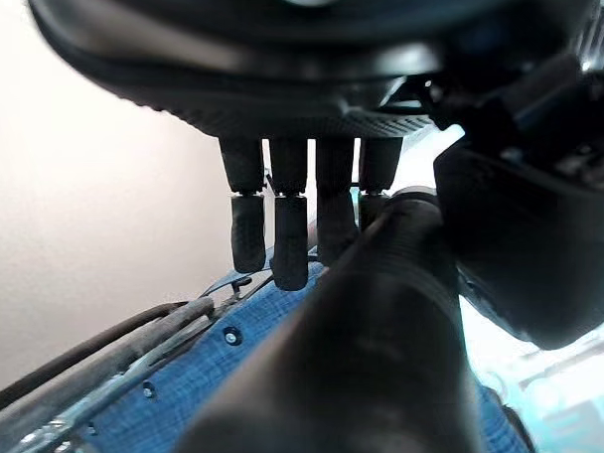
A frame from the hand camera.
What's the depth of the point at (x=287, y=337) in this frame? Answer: Approximately 5.1 centimeters
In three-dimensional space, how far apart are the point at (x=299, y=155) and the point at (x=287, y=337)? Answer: Approximately 8.0 centimeters
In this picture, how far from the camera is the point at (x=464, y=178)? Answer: Approximately 6.4 centimeters
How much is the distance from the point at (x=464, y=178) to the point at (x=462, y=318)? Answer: Approximately 2.9 centimeters
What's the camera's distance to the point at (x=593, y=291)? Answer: Approximately 5.5 centimeters
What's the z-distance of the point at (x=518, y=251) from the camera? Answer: Approximately 6.1 centimeters
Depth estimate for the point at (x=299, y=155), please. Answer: Approximately 11.7 centimeters
